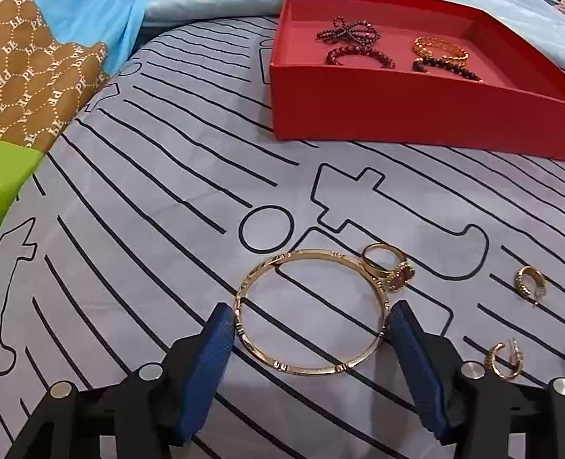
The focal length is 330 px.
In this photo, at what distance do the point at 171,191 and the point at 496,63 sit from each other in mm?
348

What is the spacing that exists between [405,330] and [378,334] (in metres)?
0.023

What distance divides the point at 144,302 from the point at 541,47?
517 mm

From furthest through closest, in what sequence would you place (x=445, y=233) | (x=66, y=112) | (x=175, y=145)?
(x=66, y=112) → (x=175, y=145) → (x=445, y=233)

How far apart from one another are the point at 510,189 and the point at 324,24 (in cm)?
26.9

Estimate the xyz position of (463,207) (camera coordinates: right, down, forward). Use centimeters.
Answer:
(9.4, -1.1, 15.3)

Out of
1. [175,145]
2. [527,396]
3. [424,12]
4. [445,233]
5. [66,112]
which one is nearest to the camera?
[527,396]

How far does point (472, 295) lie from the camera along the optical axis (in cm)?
12.5

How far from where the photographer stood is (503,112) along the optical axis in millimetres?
153

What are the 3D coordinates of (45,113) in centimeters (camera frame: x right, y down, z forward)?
(-20.9, -9.7, 21.8)

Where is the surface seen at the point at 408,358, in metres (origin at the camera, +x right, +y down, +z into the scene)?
(0.038, 0.041, 0.091)

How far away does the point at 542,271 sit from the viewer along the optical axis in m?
0.128

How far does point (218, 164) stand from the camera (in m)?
0.177

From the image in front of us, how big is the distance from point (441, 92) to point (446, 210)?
64 millimetres

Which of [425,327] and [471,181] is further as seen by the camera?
[471,181]

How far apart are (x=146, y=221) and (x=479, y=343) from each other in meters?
0.163

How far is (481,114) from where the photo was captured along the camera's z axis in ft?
0.517

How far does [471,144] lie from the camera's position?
0.177 metres

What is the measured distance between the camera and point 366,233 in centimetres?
14.7

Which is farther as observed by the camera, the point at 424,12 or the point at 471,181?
the point at 424,12

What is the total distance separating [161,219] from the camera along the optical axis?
0.509 ft

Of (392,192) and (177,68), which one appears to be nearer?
(392,192)

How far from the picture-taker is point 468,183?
162 mm
